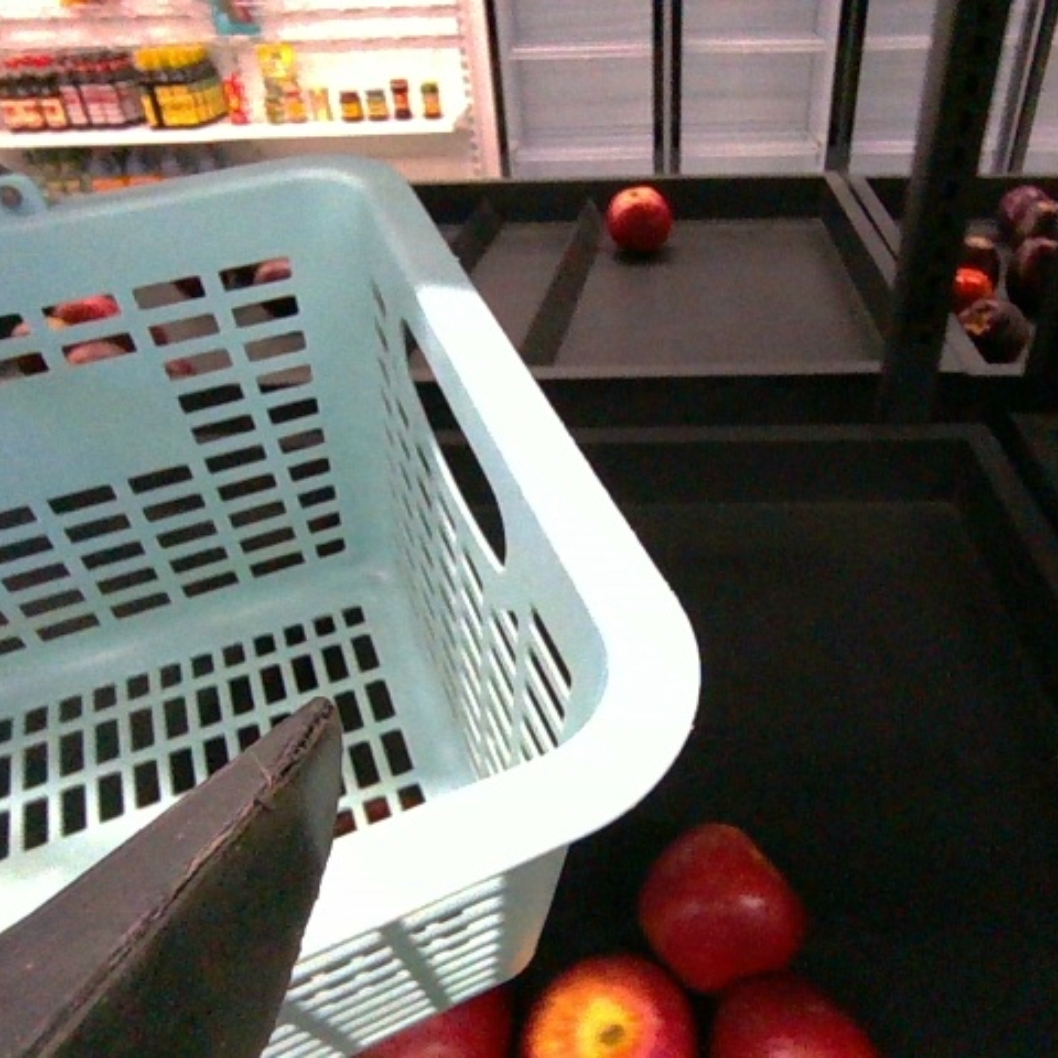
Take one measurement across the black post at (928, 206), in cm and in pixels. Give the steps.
True span: about 4.8 cm
Edge pixels: (907, 203), (966, 214)
Apparent span = sqrt((966 - 907)^2 + (214 - 203)^2) = 60 px
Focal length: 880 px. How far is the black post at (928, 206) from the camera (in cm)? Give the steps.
Depth = focal length * true span / apparent span = 880 * 4.8 / 60 = 70.4 cm
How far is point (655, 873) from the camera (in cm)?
40.5
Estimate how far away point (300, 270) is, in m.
0.328
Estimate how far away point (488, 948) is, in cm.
29.4
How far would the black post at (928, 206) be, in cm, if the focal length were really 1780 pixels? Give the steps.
Depth = focal length * true span / apparent span = 1780 * 4.8 / 60 = 142.4 cm
